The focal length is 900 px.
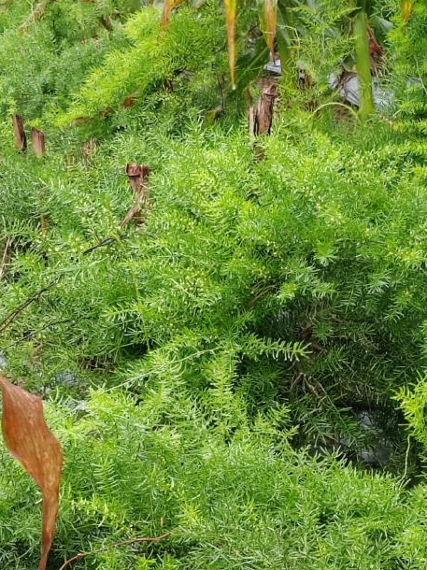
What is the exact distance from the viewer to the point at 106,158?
100 inches

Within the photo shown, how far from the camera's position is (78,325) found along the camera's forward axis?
6.20 feet

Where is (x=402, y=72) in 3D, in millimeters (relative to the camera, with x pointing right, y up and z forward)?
(465, 521, 2236)

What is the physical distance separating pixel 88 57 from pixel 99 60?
61 mm

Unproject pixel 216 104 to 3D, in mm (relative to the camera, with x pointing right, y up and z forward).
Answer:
(11, 549, 2811)

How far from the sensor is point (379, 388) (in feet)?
5.69

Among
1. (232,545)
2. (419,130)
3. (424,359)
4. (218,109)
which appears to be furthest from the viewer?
(218,109)

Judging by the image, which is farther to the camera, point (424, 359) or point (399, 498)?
point (424, 359)

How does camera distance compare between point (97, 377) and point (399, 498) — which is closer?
point (399, 498)

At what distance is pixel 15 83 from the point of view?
3.19 meters

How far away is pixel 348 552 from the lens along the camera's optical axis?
1182 millimetres

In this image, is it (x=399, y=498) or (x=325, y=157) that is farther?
(x=325, y=157)

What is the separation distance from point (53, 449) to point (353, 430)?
0.87m

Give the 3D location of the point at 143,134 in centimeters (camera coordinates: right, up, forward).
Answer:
(-20, 42, 261)

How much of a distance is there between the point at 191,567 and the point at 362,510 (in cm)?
27

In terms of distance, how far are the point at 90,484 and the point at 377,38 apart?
85.5 inches

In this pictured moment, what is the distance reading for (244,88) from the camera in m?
2.78

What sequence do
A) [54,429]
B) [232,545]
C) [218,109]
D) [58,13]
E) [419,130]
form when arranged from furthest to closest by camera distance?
[58,13] → [218,109] → [419,130] → [54,429] → [232,545]

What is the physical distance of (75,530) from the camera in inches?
53.6

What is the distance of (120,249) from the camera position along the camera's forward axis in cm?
187

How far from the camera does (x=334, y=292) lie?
1659 mm

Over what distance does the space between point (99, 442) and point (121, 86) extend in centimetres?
152

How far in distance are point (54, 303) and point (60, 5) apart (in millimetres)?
2324
